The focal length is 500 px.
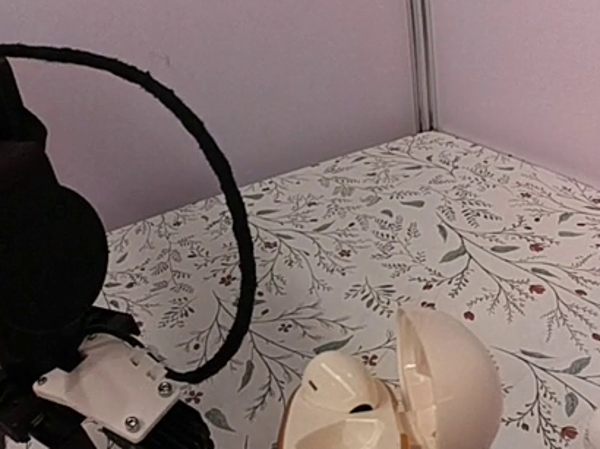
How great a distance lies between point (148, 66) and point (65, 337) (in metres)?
0.533

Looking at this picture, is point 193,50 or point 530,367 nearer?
point 530,367

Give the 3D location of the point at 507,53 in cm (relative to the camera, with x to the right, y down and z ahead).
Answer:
(30.6, -25.9, 67.3)

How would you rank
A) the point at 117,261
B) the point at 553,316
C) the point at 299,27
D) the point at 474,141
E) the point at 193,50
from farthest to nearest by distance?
1. the point at 474,141
2. the point at 299,27
3. the point at 193,50
4. the point at 117,261
5. the point at 553,316

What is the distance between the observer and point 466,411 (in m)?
0.066

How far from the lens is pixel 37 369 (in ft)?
0.766

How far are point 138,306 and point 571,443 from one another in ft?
1.356

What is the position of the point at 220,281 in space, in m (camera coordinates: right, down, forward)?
(-0.083, 0.059, 0.515)

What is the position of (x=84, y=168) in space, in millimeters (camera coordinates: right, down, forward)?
(-319, -82, 689)

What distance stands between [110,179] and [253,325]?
0.397 m

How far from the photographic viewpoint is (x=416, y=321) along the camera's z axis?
3.21 inches

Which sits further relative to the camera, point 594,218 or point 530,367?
point 594,218

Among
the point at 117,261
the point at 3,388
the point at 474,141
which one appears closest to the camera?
the point at 3,388

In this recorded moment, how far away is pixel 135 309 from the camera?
0.491m

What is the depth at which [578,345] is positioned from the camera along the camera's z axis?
1.112 feet

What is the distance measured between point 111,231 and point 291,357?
0.457 m

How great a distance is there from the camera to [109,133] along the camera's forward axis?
68.8 centimetres

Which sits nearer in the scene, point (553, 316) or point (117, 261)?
point (553, 316)

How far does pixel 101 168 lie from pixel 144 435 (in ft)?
1.871

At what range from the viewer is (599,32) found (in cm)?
51.2

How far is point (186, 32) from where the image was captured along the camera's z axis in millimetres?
684

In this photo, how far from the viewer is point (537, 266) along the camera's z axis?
1.451 ft

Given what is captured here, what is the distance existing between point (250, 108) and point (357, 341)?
0.480 metres
